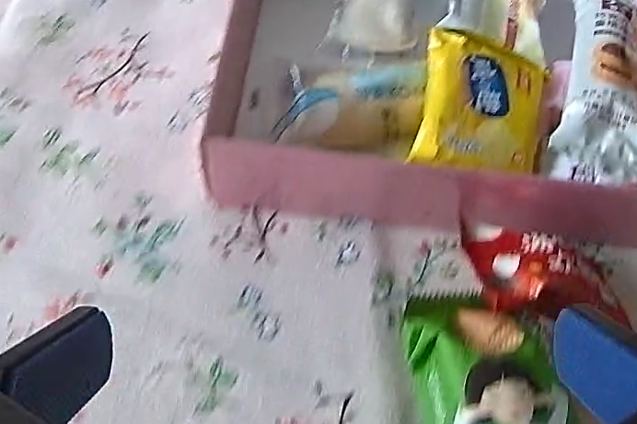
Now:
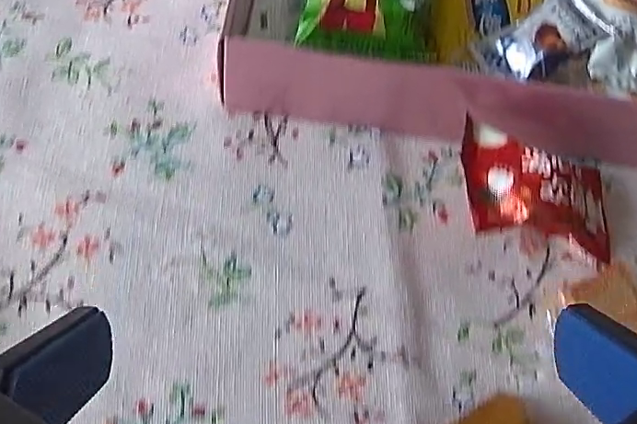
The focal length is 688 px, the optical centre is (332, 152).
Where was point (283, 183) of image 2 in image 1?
[270, 283]
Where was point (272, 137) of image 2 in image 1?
[260, 233]
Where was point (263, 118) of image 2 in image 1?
[252, 212]
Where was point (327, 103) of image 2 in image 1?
[317, 197]
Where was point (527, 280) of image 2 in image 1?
hidden
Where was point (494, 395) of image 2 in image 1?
out of view
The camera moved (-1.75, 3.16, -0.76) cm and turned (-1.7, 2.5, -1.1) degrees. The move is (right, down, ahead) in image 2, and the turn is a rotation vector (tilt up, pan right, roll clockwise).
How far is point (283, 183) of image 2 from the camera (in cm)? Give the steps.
In image 1: (270, 283)
Lens distortion: small
Corrected for the turn = (270, 283) rotated by (1.7, -2.5, 1.1) degrees = (238, 261)
Parallax in y = 261 - 183 = 78 px
Pixels from centre = 261 - 152 = 109 px
Depth = (focal length * move down - pixels from centre * move ahead) / parallax = (688 * 3.16 - 109 * (-0.76)) / 78 = (2174.08 - (-82.84)) / 78 = 2256.92 / 78 = 28.9 cm
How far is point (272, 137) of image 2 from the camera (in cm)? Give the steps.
In image 1: (260, 233)
Lens distortion: small
Corrected for the turn = (260, 233) rotated by (1.7, -2.5, 1.1) degrees = (228, 211)
Parallax in y = 211 - 137 = 74 px
Pixels from centre = 211 - 152 = 59 px
Depth = (focal length * move down - pixels from centre * move ahead) / parallax = (688 * 3.16 - 59 * (-0.76)) / 74 = (2174.08 - (-44.84)) / 74 = 2218.92 / 74 = 30.0 cm
